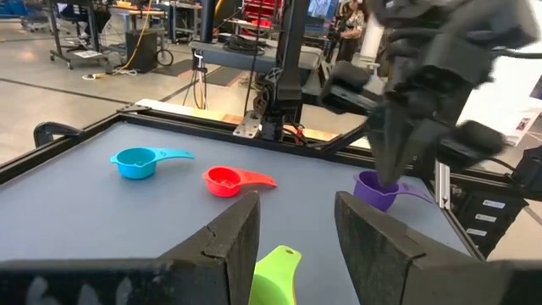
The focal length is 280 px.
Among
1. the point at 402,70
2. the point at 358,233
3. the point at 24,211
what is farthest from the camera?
the point at 24,211

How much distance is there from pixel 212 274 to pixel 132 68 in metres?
4.356

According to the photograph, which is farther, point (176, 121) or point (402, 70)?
point (176, 121)

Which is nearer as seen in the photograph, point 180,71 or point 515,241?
point 515,241

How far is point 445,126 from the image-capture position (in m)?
0.266

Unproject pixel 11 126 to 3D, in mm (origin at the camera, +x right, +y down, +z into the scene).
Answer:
(-2071, -224, 2145)

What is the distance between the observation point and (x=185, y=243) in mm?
65

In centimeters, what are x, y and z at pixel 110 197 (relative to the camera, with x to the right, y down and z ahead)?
(-24.6, 6.5, 41.1)

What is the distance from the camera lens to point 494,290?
38 mm

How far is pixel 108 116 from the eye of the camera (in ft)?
2.075

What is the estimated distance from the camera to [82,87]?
3.110 meters

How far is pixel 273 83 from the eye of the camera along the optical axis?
22.27 inches

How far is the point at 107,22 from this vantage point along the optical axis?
12.680ft

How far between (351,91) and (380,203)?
0.827ft

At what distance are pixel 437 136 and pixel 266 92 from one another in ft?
1.255

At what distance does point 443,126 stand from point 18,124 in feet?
9.597

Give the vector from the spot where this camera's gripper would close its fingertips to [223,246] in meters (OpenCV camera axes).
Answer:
(-0.022, 0.002, -0.047)

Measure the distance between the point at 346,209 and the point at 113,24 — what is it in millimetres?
4864

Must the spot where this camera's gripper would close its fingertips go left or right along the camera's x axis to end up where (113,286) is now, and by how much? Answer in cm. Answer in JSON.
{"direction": "left", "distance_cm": 3.1}

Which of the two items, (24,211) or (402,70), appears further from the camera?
(24,211)

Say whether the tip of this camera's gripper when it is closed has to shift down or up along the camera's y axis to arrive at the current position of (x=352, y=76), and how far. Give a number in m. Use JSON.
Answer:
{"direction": "up", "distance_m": 0.101}

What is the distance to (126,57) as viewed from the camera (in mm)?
3749

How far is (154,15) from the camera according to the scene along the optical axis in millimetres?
4351

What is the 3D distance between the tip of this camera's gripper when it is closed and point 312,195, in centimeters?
39.6

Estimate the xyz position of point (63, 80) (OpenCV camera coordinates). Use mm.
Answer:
(-2487, -876, 3206)

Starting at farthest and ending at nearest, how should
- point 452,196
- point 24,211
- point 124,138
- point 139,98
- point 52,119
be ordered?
1. point 139,98
2. point 52,119
3. point 452,196
4. point 124,138
5. point 24,211
